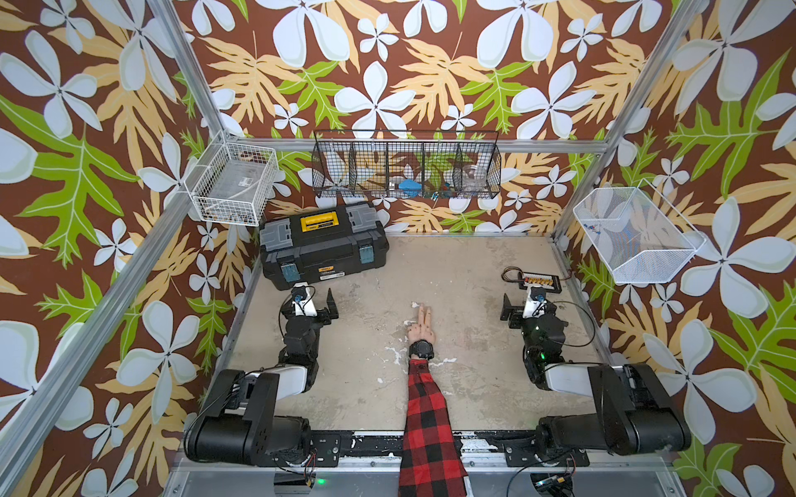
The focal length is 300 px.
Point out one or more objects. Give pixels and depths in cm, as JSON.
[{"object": "red black wire loop", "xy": [520, 278], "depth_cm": 108.1}, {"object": "black plastic toolbox", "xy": [323, 244], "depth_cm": 96.8}, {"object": "blue object in basket", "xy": [411, 189], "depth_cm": 95.1}, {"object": "black wire basket back", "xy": [358, 162], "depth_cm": 99.8}]
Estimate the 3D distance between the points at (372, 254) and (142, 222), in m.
0.600
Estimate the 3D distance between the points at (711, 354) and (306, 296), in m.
0.903
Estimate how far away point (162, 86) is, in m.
0.710
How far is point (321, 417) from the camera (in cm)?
81.1
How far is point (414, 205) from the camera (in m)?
1.157
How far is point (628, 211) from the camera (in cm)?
88.4
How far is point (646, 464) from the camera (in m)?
0.745
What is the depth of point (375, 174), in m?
1.021
